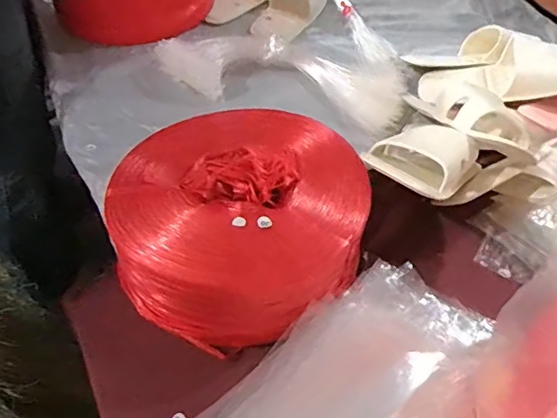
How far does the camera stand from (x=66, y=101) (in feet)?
2.694

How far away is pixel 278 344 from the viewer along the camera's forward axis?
1.762ft

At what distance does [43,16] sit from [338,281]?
79.6cm

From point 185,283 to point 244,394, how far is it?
0.406 feet

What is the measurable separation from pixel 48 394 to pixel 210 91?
53.9 cm

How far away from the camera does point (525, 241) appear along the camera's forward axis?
0.660 m

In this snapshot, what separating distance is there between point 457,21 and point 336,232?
764 mm

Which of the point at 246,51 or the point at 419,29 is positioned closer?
the point at 246,51

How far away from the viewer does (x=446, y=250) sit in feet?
2.217

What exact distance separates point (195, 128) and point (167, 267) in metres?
0.204

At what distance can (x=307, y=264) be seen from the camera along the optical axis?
1.689 ft

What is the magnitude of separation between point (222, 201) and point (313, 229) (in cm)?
10.2

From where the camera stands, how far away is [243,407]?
486mm

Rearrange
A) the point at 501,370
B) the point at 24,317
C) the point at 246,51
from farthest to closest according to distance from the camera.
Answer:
1. the point at 246,51
2. the point at 24,317
3. the point at 501,370

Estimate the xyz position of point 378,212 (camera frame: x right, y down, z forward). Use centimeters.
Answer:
(13.6, 0.5, 69.5)

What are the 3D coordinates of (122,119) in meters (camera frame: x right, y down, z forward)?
(-0.242, -0.139, 0.789)

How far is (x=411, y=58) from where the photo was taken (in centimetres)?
94.2

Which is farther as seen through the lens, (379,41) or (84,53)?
(379,41)

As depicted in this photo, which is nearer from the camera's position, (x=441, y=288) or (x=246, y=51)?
(x=441, y=288)

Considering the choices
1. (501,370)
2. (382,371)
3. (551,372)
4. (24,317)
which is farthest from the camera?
(24,317)

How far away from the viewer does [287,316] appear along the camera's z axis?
540mm

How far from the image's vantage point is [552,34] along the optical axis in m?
1.080

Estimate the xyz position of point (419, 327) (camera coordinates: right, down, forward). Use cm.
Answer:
(15.8, 13.2, 56.8)
